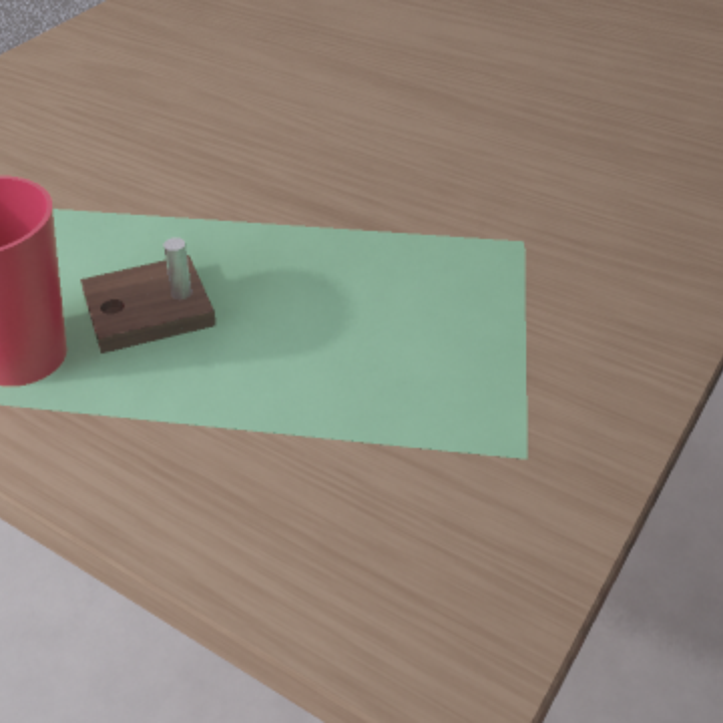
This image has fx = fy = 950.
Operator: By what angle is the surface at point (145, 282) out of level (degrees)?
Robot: 0°
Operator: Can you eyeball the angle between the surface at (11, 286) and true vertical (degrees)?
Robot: 7°
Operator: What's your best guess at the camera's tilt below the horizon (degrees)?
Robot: 43°
